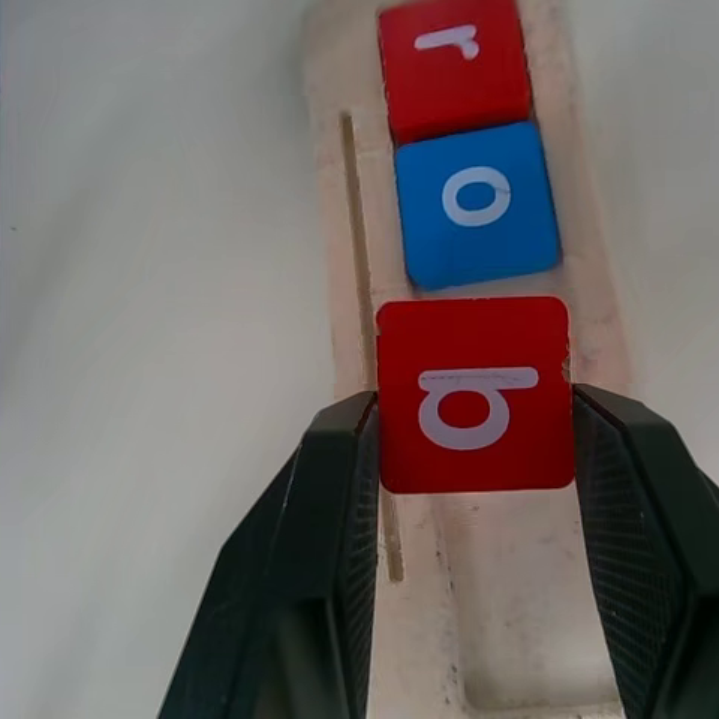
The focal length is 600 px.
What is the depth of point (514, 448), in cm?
9.6
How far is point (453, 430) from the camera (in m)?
0.10
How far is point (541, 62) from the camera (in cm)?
12.8
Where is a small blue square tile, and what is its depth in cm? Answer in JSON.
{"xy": [478, 220], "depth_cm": 12.0}
